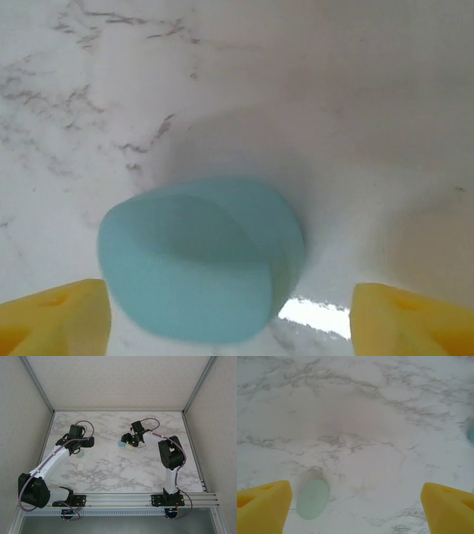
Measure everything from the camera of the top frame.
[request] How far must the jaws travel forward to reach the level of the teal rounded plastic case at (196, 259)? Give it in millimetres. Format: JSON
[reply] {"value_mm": 8}
